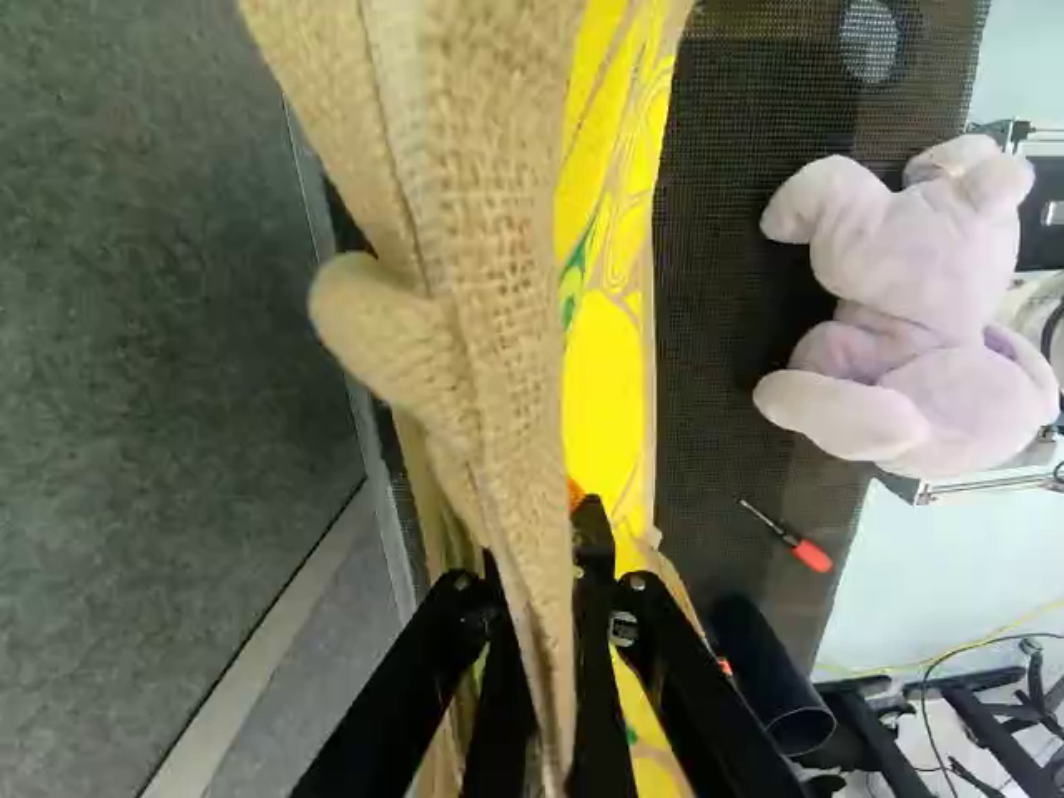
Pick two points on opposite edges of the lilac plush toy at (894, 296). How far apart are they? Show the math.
True span: about 25.0 cm
Endpoints: (880, 181), (916, 476)
Span in pixels = sqrt((916 - 880)^2 + (476 - 181)^2) = 297 px
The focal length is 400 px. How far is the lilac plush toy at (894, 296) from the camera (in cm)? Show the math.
Depth = focal length * true span / span in pixels = 400 * 25.0 / 297 = 33.7 cm
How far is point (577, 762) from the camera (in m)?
0.081
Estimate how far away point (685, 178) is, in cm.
38.2
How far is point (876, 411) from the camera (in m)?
0.318
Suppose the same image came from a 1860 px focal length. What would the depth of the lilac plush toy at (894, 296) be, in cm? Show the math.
Depth = focal length * true span / span in pixels = 1860 * 25.0 / 297 = 156.6 cm
